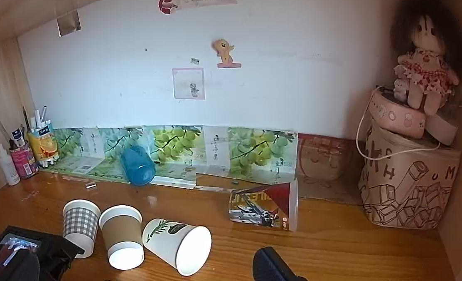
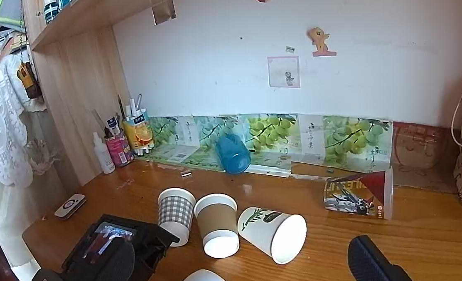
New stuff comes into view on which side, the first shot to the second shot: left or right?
left
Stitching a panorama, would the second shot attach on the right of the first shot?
no
